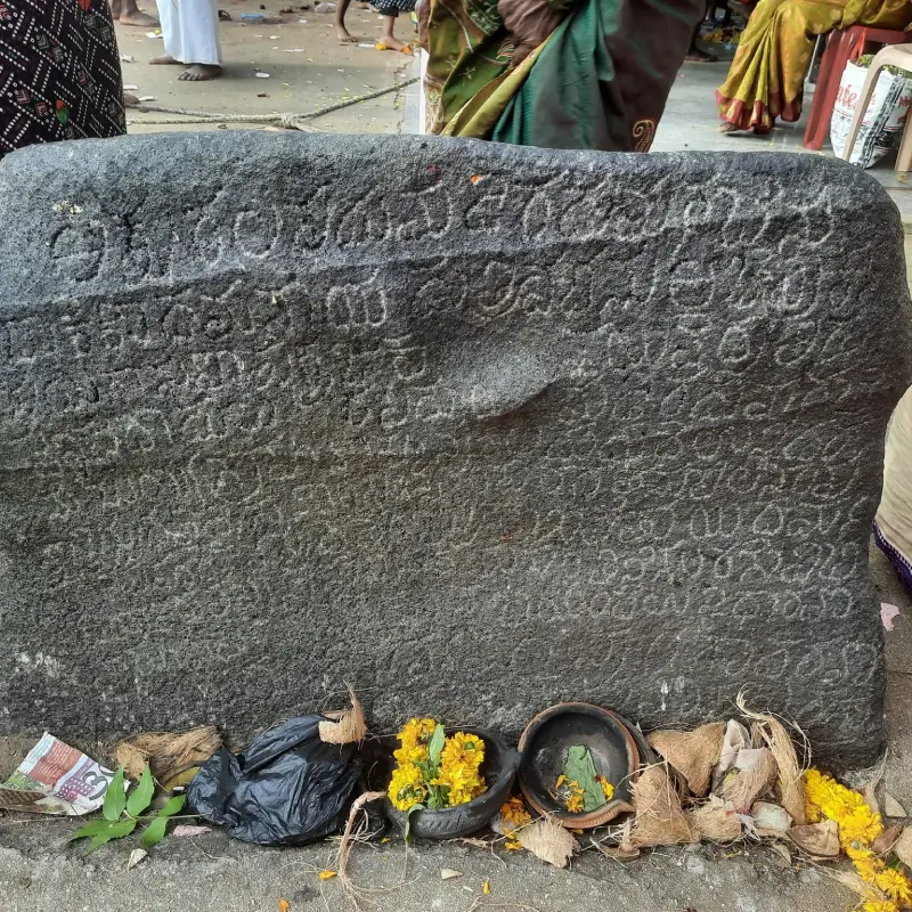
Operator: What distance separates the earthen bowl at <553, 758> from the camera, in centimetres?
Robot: 165.9 centimetres
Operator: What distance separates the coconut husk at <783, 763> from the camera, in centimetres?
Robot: 159.8 centimetres
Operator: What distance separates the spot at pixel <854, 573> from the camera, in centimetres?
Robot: 159.8 centimetres
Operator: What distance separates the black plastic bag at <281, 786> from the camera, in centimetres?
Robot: 156.4 centimetres
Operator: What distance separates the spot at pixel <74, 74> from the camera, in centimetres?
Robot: 158.8 centimetres
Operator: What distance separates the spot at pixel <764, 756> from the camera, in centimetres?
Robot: 160.2 centimetres
